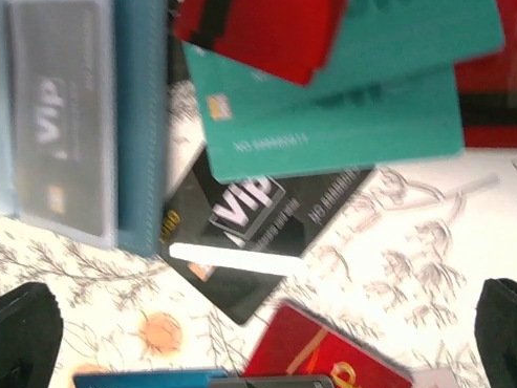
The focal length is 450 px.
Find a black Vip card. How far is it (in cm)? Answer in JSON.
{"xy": [265, 215], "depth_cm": 16.3}
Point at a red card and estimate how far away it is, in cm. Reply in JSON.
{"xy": [507, 81], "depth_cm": 12.5}
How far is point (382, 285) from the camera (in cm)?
15.3
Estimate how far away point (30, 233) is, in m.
0.206
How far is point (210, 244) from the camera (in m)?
0.173
